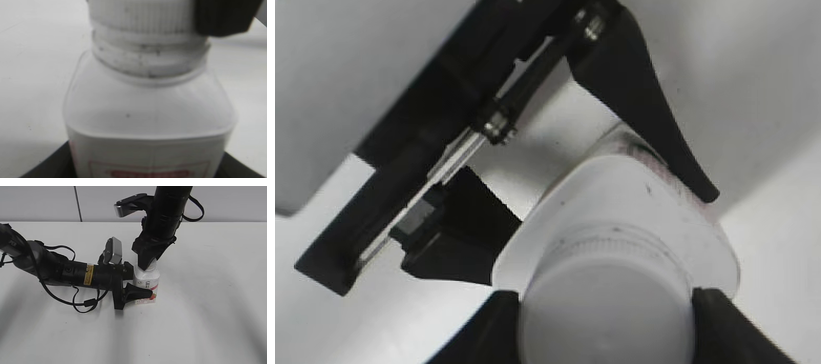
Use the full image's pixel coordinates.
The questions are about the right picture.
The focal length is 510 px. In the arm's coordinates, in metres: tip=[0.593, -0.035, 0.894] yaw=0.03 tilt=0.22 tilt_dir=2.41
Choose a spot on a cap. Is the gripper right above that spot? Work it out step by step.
Cap: at (601, 350)
Going straight down, the gripper lands at: (607, 329)
Gap right in the image ≈ 0.001 m
Gap up in the image ≈ 0.002 m
Image right, in the arm's axes = (cos(yaw), sin(yaw)) = (cos(0.03), sin(0.03)) = (1.000, 0.030)
Image up, in the arm's axes = (-sin(yaw), cos(yaw)) = (-0.030, 1.000)
Move = gap right × image right + gap up × image up = 0.001 × (1.000, 0.030) + 0.002 × (-0.030, 1.000) = (0.001, 0.002) m
Target = tip + move = (0.593, -0.035) + (0.001, 0.002) = (0.594, -0.033) m
Distance to move = √(0.001² + 0.002²) = 0.002 m
Lined up (within 0.02 m)? 0.002 < 0.02, so yes
